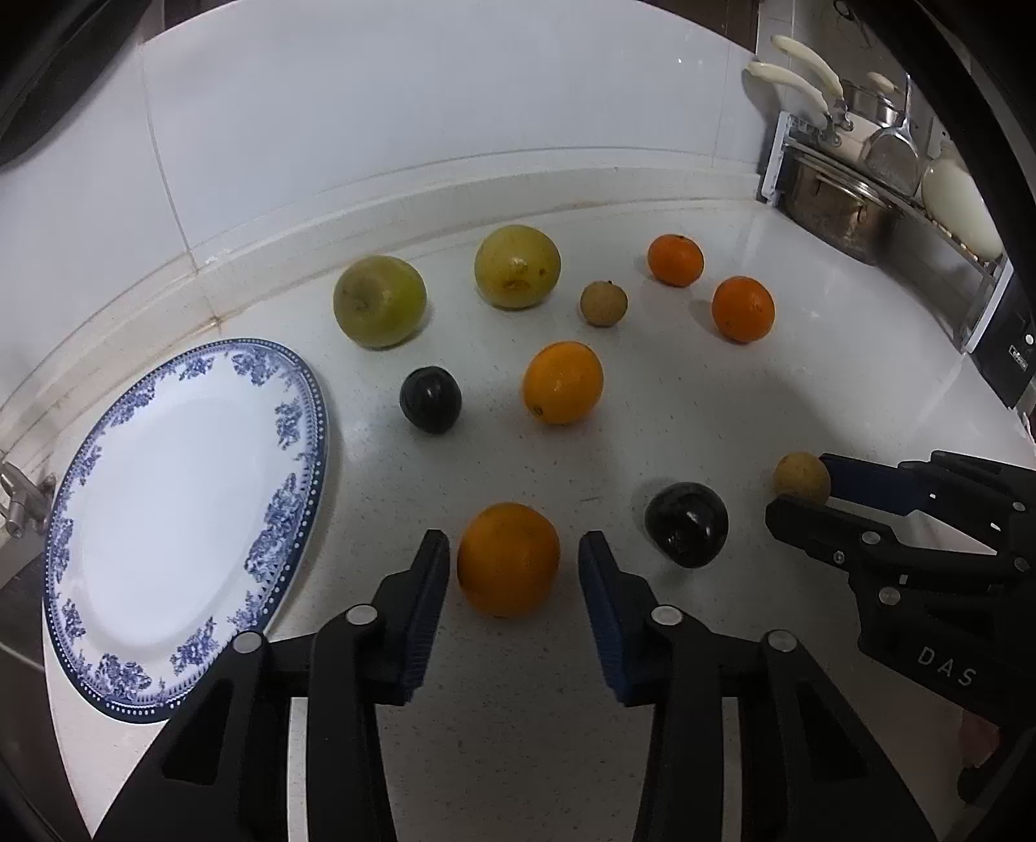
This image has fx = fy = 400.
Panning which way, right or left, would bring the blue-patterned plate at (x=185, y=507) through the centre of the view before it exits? Left
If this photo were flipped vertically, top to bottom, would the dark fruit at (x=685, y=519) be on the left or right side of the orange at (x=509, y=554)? Right
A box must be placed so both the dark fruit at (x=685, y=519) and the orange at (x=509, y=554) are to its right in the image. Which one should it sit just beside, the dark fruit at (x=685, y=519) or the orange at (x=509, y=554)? The orange
